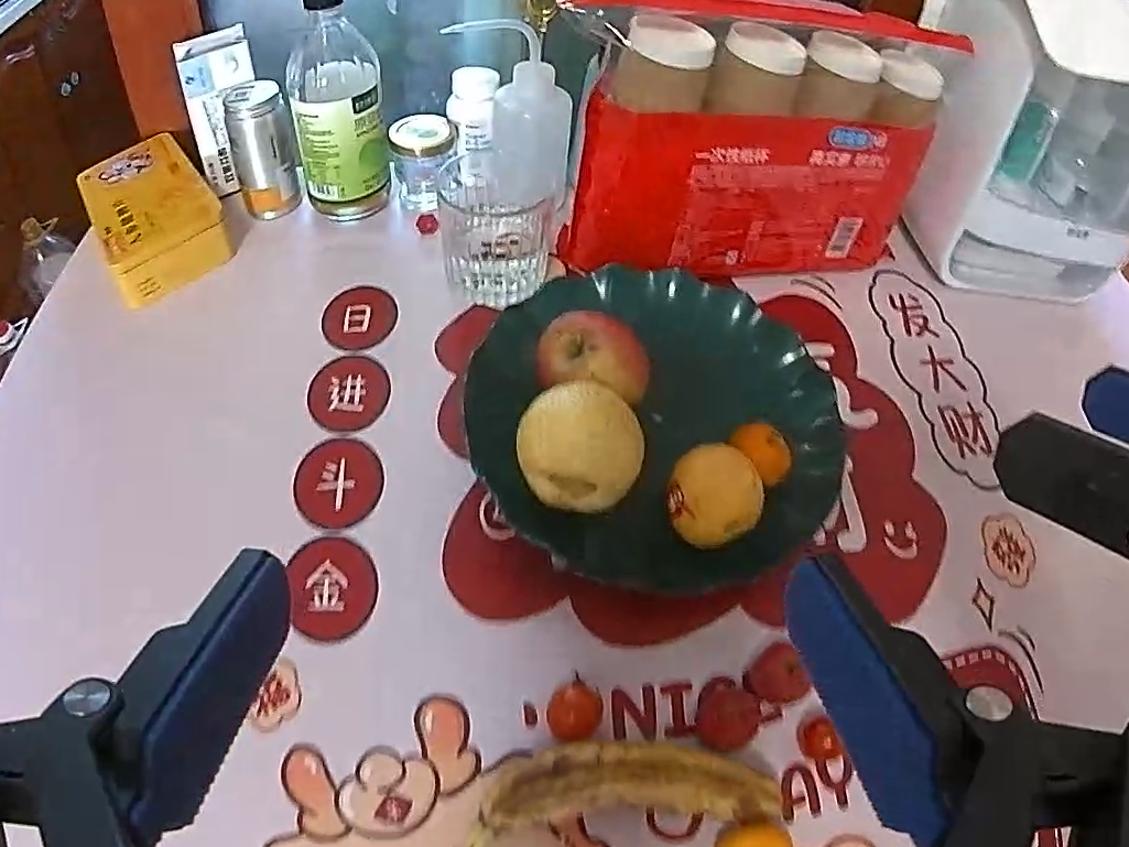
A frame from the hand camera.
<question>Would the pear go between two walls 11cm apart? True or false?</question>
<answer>true</answer>
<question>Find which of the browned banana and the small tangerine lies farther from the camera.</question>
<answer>the small tangerine</answer>
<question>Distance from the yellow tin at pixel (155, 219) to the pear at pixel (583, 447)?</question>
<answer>38.3cm</answer>
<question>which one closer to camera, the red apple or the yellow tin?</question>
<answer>the red apple</answer>
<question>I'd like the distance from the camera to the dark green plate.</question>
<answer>42.9cm</answer>
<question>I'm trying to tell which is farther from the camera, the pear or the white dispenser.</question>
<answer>the white dispenser</answer>
